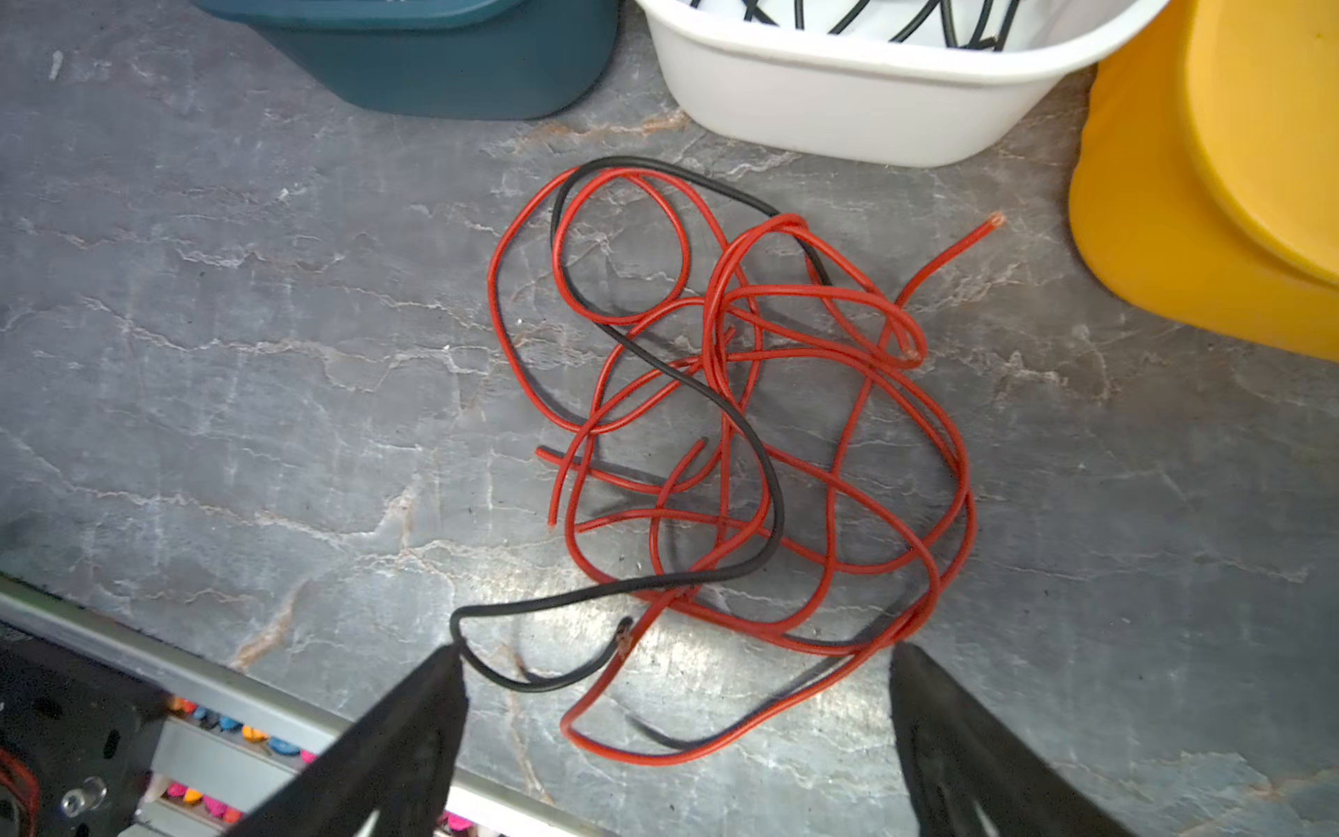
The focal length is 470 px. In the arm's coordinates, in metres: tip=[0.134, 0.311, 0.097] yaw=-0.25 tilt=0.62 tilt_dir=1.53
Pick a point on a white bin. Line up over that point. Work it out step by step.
White bin: pixel (858, 97)
Going straight down, the gripper lands at: (703, 579)
Gap right in the image ≈ 0.052 m
Gap up in the image ≈ 0.143 m
Image right, in the arm's axes = (cos(yaw), sin(yaw)) = (cos(-0.25), sin(-0.25)) = (0.969, -0.247)
Image up, in the arm's axes = (-sin(yaw), cos(yaw)) = (0.247, 0.969)
Move = gap right × image right + gap up × image up = 0.052 × (0.969, -0.247) + 0.143 × (0.247, 0.969) = (0.086, 0.126) m
New position = tip + move = (0.134, 0.311) + (0.086, 0.126) = (0.220, 0.437) m
Distance to move = √(0.086² + 0.126²) = 0.153 m
Lined up before moving (within 0.02 m)? 0.153 ≥ 0.02, so no
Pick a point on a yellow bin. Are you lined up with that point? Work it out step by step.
Yellow bin: pixel (1206, 176)
Going straight down, the gripper lands at: (703, 579)
Gap right in the image ≈ 0.129 m
Gap up in the image ≈ 0.103 m
Image right, in the arm's axes = (cos(yaw), sin(yaw)) = (cos(-0.25), sin(-0.25)) = (0.969, -0.247)
Image up, in the arm's axes = (-sin(yaw), cos(yaw)) = (0.247, 0.969)
Move = gap right × image right + gap up × image up = 0.129 × (0.969, -0.247) + 0.103 × (0.247, 0.969) = (0.150, 0.068) m
New position = tip + move = (0.134, 0.311) + (0.150, 0.068) = (0.284, 0.379) m
Distance to move = √(0.150² + 0.068²) = 0.165 m
Lined up (within 0.02 m)? 0.165 ≥ 0.02, so no
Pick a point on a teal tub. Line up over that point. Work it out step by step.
Teal tub: pixel (457, 59)
Going straight down, the gripper lands at: (703, 579)
Gap right in the image ≈ -0.081 m
Gap up in the image ≈ 0.171 m
Image right, in the arm's axes = (cos(yaw), sin(yaw)) = (cos(-0.25), sin(-0.25)) = (0.969, -0.247)
Image up, in the arm's axes = (-sin(yaw), cos(yaw)) = (0.247, 0.969)
Move = gap right × image right + gap up × image up = -0.081 × (0.969, -0.247) + 0.171 × (0.247, 0.969) = (-0.036, 0.186) m
New position = tip + move = (0.134, 0.311) + (-0.036, 0.186) = (0.098, 0.497) m
Distance to move = √((-0.036)² + 0.186²) = 0.189 m
Lined up before moving (within 0.02 m)? 0.189 ≥ 0.02, so no
